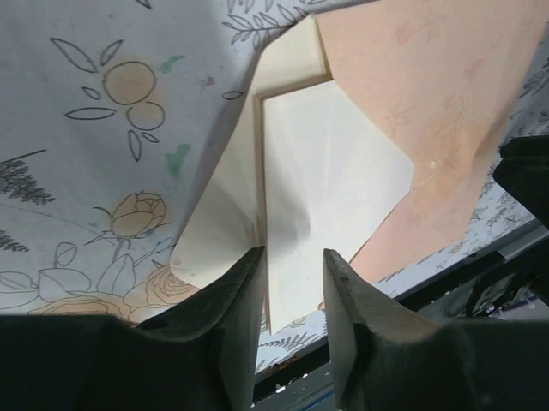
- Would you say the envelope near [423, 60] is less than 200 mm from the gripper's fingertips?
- yes
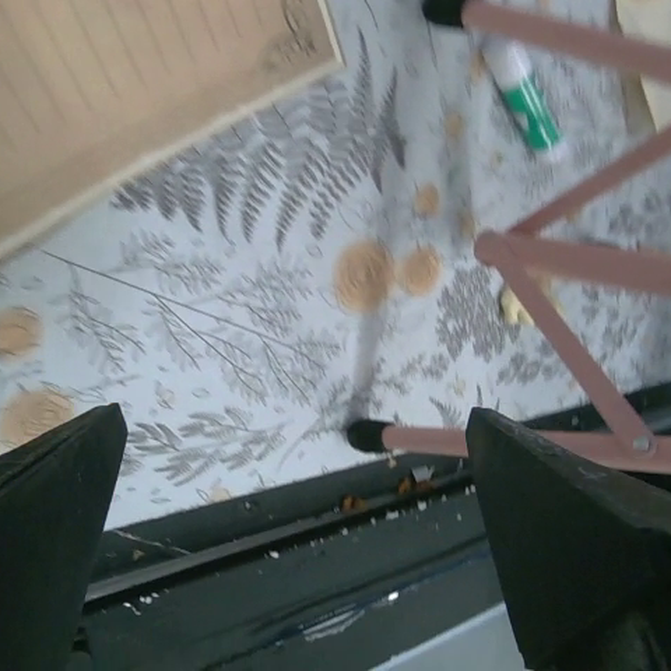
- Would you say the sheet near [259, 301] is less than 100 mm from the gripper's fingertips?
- no
